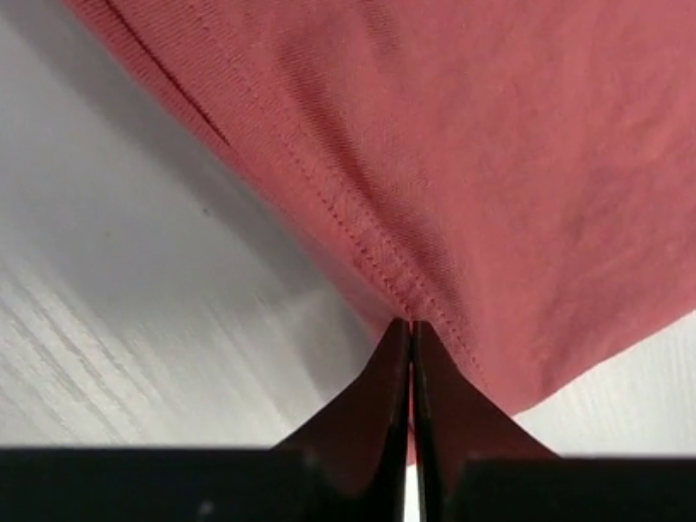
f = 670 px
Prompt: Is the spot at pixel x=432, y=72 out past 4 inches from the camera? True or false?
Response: True.

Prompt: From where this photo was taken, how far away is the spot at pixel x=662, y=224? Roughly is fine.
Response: About 7 inches.

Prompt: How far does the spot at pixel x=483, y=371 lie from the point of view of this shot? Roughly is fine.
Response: About 7 inches.

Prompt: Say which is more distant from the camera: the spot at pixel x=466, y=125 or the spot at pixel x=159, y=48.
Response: The spot at pixel x=466, y=125.

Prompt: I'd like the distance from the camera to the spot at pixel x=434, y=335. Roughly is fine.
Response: About 5 inches.

